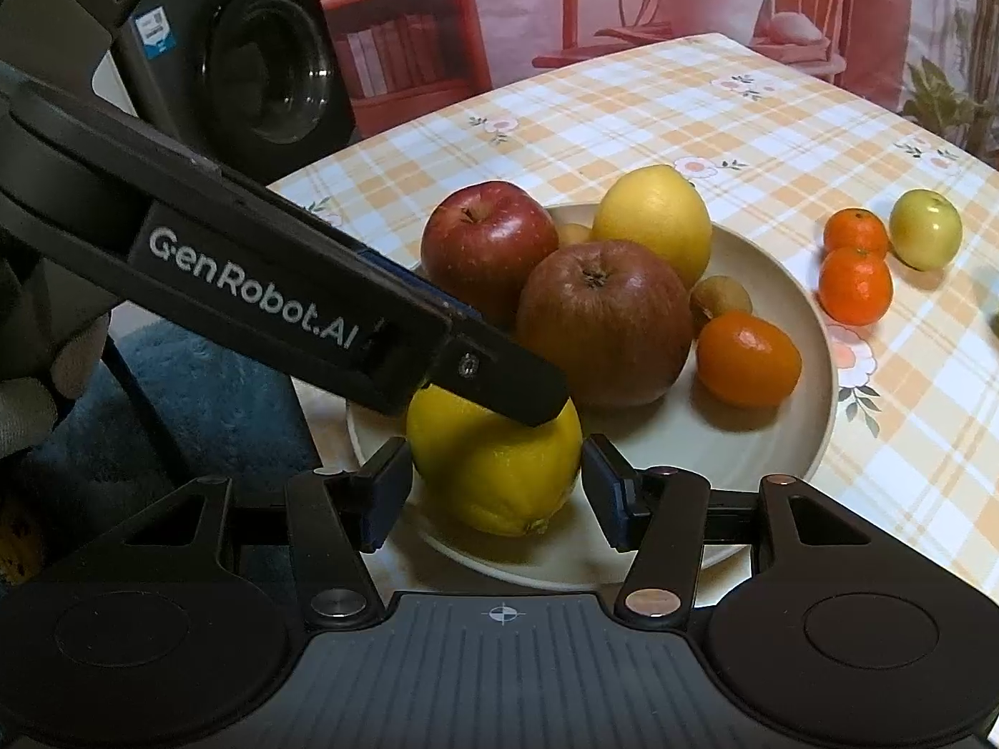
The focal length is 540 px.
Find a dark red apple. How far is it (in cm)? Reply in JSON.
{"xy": [602, 310], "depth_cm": 17.3}
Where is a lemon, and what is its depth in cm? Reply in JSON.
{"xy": [499, 475], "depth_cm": 13.1}
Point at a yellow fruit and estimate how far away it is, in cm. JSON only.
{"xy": [650, 207], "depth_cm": 21.5}
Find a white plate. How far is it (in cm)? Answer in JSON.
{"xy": [686, 429], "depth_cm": 19.5}
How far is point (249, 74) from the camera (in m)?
0.950
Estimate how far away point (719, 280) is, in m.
0.215
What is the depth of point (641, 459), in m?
0.191
